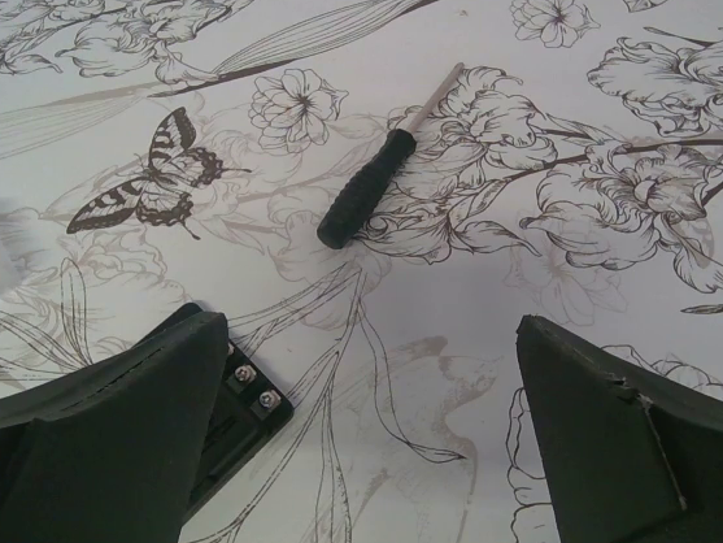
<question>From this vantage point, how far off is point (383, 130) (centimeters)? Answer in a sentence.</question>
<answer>Point (383, 130) appears at a camera distance of 27.8 centimeters.</answer>
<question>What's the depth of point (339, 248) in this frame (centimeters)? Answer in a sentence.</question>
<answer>The depth of point (339, 248) is 24.3 centimeters.</answer>
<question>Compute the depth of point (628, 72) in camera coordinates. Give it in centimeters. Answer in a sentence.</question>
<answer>Point (628, 72) has a depth from the camera of 29.3 centimeters.</answer>
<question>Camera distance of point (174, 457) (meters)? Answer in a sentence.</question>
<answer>The depth of point (174, 457) is 0.113 meters.</answer>
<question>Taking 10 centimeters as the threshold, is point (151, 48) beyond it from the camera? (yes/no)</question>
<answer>Yes</answer>
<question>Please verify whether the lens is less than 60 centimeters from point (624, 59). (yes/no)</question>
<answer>Yes</answer>
